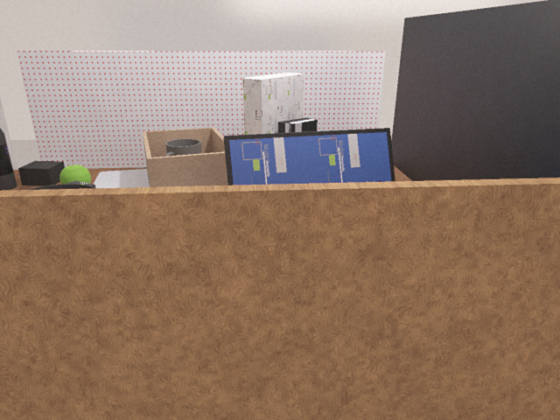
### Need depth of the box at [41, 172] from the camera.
1.084 m

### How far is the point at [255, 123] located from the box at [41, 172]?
0.576 m

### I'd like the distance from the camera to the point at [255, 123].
0.992 m

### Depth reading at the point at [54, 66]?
1.333 m

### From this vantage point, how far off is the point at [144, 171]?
1.225 m

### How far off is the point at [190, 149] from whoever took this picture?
1.062 m

